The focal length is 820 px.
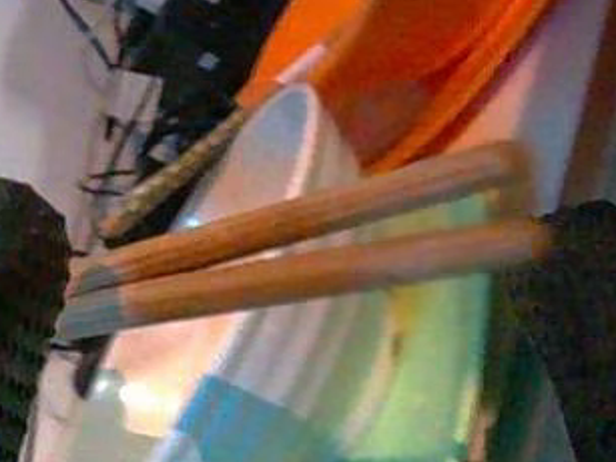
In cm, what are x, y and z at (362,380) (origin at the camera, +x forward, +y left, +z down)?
(23.6, -1.5, 4.2)

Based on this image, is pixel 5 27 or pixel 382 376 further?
pixel 5 27

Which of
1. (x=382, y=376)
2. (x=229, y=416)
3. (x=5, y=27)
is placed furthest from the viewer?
(x=5, y=27)

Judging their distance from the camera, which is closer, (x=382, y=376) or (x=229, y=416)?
(x=229, y=416)

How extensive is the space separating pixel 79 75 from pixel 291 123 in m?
0.62

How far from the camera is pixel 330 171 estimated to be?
22.6 cm

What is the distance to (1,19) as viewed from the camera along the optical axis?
2.640ft

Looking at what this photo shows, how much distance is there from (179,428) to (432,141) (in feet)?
0.52

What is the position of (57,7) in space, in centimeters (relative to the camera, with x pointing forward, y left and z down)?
(82.8, 26.9, -24.0)

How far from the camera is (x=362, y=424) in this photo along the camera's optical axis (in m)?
0.24

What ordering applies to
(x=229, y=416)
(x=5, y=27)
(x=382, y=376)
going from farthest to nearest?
(x=5, y=27)
(x=382, y=376)
(x=229, y=416)

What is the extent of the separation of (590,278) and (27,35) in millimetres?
824

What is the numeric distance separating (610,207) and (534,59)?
193 mm

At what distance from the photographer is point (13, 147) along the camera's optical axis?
2.593 ft

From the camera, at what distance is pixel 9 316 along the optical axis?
0.08 m

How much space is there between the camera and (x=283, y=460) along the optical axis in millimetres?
225

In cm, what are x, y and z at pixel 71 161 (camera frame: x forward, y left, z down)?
(81.0, 24.4, -7.2)

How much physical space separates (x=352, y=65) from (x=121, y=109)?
1.526ft

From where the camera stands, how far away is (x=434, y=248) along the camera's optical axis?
0.355 ft

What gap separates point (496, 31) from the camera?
0.30 meters

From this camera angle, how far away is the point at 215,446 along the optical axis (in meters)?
0.21
